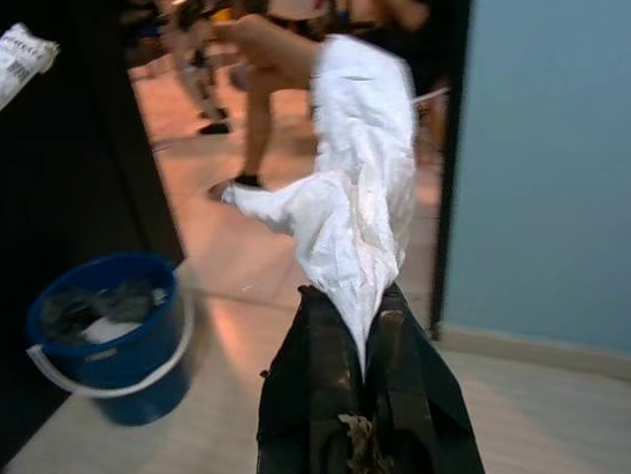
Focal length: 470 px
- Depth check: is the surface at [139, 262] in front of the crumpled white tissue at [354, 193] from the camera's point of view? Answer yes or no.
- no
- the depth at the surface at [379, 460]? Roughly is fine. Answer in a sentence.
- Its depth is about 65 millimeters.
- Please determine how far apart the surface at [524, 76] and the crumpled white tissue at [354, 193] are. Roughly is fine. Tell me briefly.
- About 739 millimeters apart.
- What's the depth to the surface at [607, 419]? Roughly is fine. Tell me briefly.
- Depth: 914 millimeters.
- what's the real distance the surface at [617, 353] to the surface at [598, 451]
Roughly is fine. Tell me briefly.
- 205 millimeters or so.
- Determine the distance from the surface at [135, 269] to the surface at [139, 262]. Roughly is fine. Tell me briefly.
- Around 22 millimeters, point to point.
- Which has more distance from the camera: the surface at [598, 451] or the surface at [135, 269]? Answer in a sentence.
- My answer is the surface at [135, 269].
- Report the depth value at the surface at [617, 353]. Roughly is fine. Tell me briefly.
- About 967 millimeters from the camera.
